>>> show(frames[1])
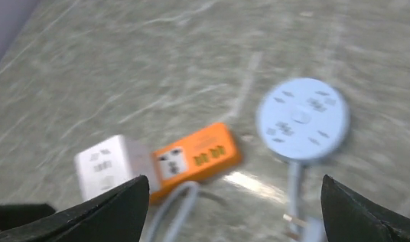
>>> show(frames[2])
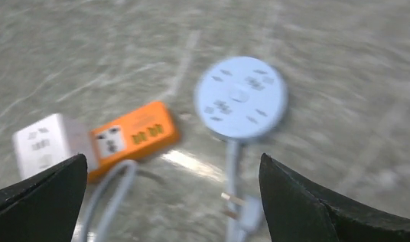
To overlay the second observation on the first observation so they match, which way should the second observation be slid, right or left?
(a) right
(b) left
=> a
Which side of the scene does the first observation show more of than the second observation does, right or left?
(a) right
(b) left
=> b
